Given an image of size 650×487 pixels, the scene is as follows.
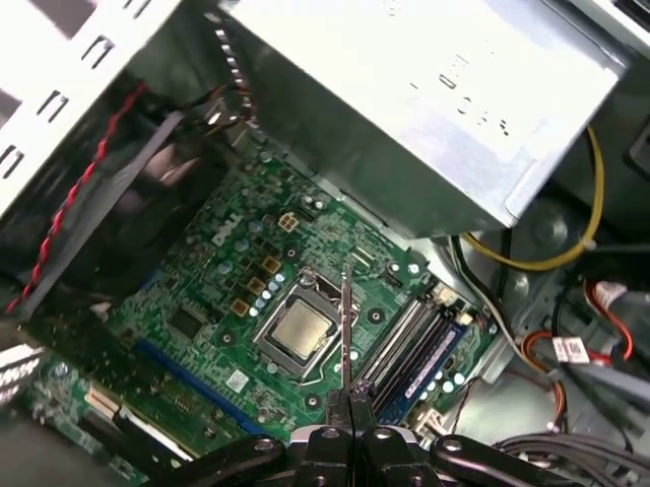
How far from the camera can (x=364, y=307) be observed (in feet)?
0.94

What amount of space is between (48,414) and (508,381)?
0.33 metres

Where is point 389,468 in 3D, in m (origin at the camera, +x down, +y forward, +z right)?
(0.048, 0.087, 0.014)

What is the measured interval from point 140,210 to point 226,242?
11.4 cm

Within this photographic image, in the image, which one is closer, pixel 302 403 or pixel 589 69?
pixel 589 69

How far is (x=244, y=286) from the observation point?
283mm

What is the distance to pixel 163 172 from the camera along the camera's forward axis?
175mm

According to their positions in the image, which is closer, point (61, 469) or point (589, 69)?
point (589, 69)

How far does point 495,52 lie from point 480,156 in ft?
0.13

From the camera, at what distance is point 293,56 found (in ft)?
0.48

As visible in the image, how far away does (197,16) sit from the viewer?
6.23 inches

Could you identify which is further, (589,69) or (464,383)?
(464,383)

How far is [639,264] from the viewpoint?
0.802 feet

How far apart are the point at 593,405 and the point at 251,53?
25.9 cm

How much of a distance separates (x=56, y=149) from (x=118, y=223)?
0.04m

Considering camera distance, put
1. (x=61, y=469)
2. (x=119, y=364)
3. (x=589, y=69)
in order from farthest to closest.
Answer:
(x=61, y=469)
(x=119, y=364)
(x=589, y=69)

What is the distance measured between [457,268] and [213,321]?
17.5 cm

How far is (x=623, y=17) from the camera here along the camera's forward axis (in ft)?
0.46

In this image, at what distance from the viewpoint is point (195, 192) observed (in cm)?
22.2

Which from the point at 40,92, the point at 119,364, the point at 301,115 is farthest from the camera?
the point at 119,364

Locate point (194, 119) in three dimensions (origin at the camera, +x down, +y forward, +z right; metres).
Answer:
(-0.074, 0.227, -0.073)

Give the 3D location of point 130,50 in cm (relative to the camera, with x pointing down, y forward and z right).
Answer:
(-6.4, 12.9, -6.2)

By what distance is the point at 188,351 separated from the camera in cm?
28.1
